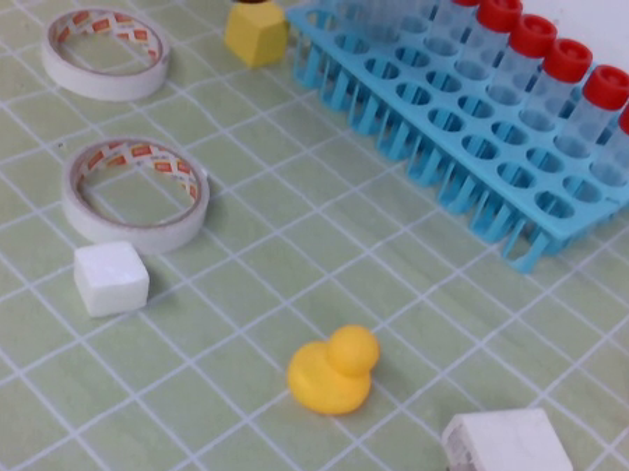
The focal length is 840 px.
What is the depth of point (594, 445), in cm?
50.2
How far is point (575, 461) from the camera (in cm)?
49.2
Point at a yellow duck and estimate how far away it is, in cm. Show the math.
Location: (330, 380)
Edge pixels: (320, 412), (342, 327)
Span in pixels = √((342 − 320)² + (412 − 327)²) = 88 px
Actual span ≈ 4.8 cm
Depth = focal length × actual span / span in pixels = 840 × 4.8 / 88 = 45.8 cm
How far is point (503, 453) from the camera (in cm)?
44.7
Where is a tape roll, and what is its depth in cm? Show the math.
Location: (87, 83)
Edge pixels: (42, 46), (167, 62)
Span in pixels = √((167 − 42)² + (62 − 46)²) = 126 px
Actual span ≈ 8.9 cm
Depth = focal length × actual span / span in pixels = 840 × 8.9 / 126 = 59.3 cm
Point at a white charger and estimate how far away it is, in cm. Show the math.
Location: (506, 454)
Edge pixels: (447, 461), (563, 452)
Span in pixels = √((563 − 447)² + (461 − 452)²) = 116 px
Actual span ≈ 6.0 cm
Depth = focal length × actual span / span in pixels = 840 × 6.0 / 116 = 43.4 cm
